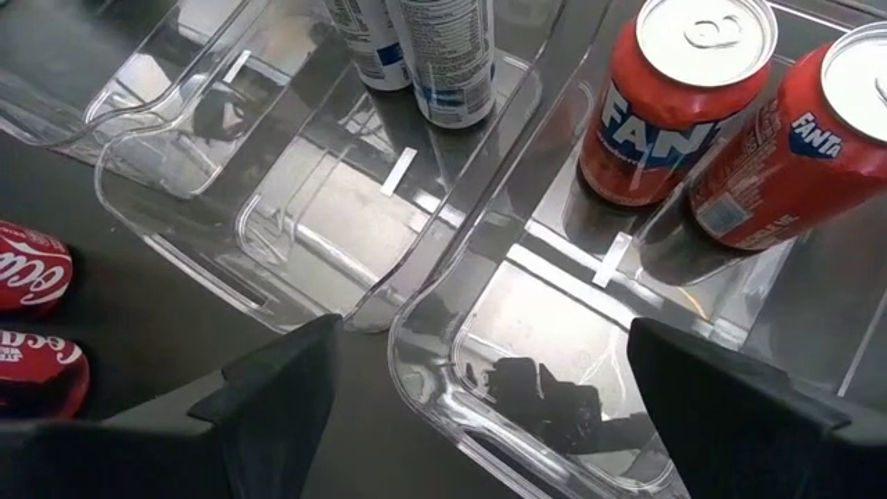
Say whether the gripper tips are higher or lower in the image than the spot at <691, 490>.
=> higher
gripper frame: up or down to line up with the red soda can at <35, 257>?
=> down
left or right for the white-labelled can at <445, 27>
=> left
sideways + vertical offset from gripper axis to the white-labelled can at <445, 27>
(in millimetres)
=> left 10, then up 83
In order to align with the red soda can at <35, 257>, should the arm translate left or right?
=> left
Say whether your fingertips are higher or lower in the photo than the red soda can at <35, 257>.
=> lower
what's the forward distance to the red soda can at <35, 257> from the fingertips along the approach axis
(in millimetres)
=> 190
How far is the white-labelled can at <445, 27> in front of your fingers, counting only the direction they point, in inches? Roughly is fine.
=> 6
